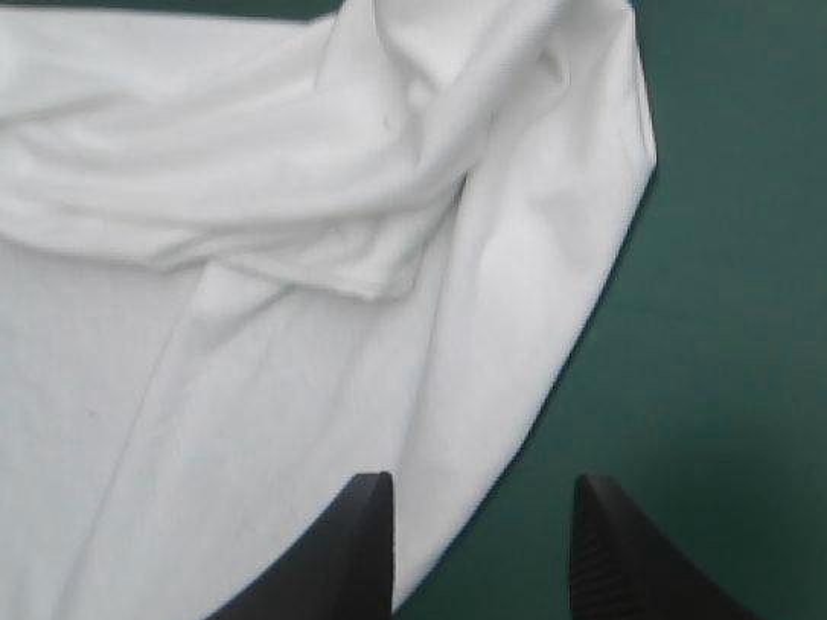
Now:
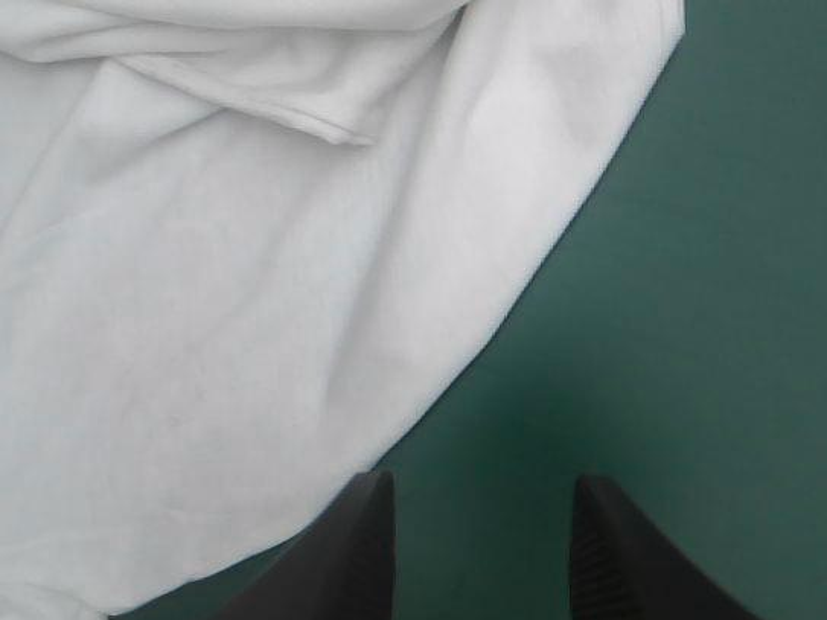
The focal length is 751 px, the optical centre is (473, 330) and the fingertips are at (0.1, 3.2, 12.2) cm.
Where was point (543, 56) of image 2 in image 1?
[535, 204]
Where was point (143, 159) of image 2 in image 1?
[241, 330]
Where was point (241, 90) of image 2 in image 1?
[301, 269]
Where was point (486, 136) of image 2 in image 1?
[495, 276]
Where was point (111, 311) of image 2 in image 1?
[226, 450]
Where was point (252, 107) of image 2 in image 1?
[309, 281]
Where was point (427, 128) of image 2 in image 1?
[446, 277]
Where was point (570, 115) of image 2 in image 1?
[564, 247]
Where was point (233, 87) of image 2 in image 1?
[297, 267]
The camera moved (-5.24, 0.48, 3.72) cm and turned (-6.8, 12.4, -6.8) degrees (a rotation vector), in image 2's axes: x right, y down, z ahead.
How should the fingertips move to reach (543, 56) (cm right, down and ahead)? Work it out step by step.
Match in image 1: (535, 204)
Lens distortion: small
With the camera's turn undone = (535, 204) rotated by (6.8, -12.4, 6.8) degrees = (392, 108)
Parallax in x = 392 - 543 = -151 px
Pixels from centre = 392 - 473 = -81 px
Depth = (focal length × move right - pixels from centre × move ahead) / parallax = (751 × (-5.24) - (-81) × 3.72) / (-151) = (-3935.24 - (-301.32)) / (-151) = -3633.92 / (-151) = 24.1 cm
Right of the camera = (x - centre x) × depth / focal length = (543 - 473) × 24.1 / 751 = 2.2 cm
Down from the camera = (y - centre y) × depth / focal length = (56 - 330) × 24.1 / 751 = -8.8 cm
Offset = (right, down, depth) - fingertips = (2.2, -8.8, 24.1) - (0.1, 3.2, 12.2) = (2.1, -12.0, 11.9) cm
Between the fingers? no
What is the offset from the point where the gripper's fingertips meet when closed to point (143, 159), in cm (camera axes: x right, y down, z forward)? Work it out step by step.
Match in image 1: (241, 330)
Lens distortion: small
With the camera's turn undone = (241, 330) rotated by (6.8, -12.4, 6.8) degrees = (51, 195)
Parallax in x = 51 - 143 = -92 px
Pixels from centre = 51 - 473 = -422 px
Depth = (focal length × move right - pixels from centre × move ahead) / parallax = (751 × (-5.24) - (-422) × 3.72) / (-92) = (-3935.24 - (-1569.84)) / (-92) = -2365.4 / (-92) = 25.7 cm
Right of the camera ≈ -11.2 cm
Down from the camera ≈ -5.8 cm
Offset = (right, down, depth) - fingertips = (-11.2, -5.8, 25.7) - (0.1, 3.2, 12.2) = (-11.3, -9.0, 13.5) cm
Between the fingers? no
